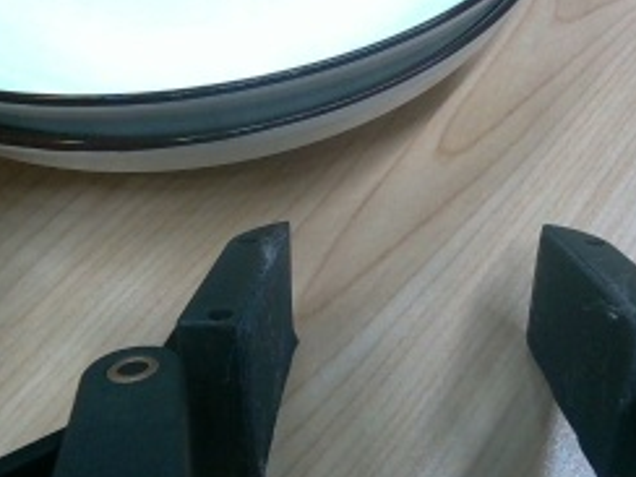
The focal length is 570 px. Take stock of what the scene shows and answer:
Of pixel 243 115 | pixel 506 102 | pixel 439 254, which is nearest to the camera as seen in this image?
pixel 243 115

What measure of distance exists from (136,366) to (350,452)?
4.4cm

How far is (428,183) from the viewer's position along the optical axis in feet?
0.410

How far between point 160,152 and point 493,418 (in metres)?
0.073

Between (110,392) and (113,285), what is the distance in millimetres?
55

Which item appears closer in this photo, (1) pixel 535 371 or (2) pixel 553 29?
(1) pixel 535 371

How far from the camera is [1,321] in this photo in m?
0.114

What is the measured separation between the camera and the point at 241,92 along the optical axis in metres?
0.086

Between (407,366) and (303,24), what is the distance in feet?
0.290

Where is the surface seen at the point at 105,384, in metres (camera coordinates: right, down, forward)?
(-0.024, 0.017, 0.066)

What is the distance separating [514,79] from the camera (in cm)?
14.0

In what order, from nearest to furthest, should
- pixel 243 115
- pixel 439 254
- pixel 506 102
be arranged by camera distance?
1. pixel 243 115
2. pixel 439 254
3. pixel 506 102

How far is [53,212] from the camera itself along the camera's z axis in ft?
0.418

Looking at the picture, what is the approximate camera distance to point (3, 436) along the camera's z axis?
0.103m

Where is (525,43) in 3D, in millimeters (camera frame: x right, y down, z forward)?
(55, -52, 146)

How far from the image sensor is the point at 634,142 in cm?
12.7

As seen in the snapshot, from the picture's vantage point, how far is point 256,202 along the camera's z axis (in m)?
0.125

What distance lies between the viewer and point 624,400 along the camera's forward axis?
6.7 cm

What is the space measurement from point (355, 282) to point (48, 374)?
2.36 inches

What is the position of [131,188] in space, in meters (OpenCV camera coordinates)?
(-0.041, -0.011, 0.129)

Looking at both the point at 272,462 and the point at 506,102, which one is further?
the point at 506,102

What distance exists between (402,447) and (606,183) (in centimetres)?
7.4

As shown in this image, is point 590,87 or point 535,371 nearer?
point 535,371
